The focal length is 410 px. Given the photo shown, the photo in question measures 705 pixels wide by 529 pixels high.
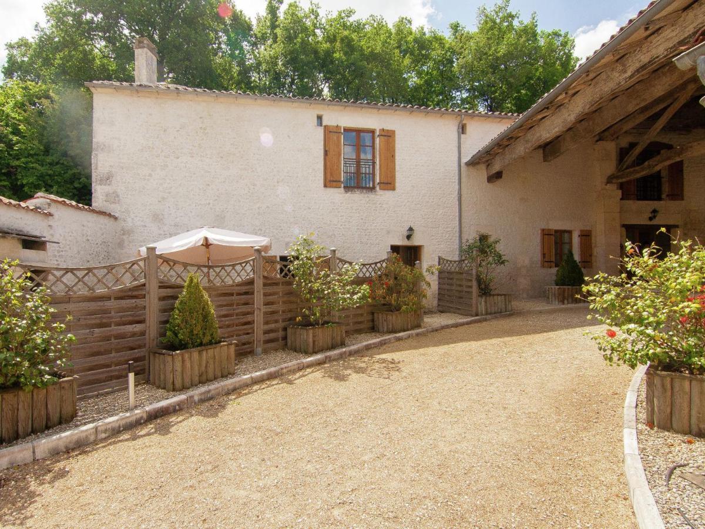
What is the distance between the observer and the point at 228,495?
2.50 metres

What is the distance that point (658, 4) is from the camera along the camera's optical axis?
4.64 metres

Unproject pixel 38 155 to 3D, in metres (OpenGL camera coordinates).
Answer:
(-9.74, 3.38, -12.59)

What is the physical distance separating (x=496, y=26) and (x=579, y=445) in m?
22.5

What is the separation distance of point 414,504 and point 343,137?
942cm

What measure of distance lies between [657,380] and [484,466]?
1542 millimetres

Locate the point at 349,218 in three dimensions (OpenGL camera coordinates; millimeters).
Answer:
(-68, 1184, -10414)

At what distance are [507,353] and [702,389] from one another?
2.95 metres

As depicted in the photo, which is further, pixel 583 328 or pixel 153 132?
pixel 153 132

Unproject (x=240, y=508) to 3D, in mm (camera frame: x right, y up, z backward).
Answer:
(-652, -1423, -2365)

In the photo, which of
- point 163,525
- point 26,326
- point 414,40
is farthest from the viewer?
point 414,40

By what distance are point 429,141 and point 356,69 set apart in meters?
9.58

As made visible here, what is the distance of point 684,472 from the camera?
2.49m

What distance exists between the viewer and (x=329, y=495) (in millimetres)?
2465

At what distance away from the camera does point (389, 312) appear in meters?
7.68

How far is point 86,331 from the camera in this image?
4.05 m

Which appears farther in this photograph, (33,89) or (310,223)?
(33,89)

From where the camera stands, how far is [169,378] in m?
4.29

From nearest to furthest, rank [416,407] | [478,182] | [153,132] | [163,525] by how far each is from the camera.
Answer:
1. [163,525]
2. [416,407]
3. [153,132]
4. [478,182]

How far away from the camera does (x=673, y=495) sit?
7.43 feet

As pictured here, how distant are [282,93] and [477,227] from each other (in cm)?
1242

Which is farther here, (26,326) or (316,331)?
(316,331)

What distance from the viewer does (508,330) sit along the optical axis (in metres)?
7.57
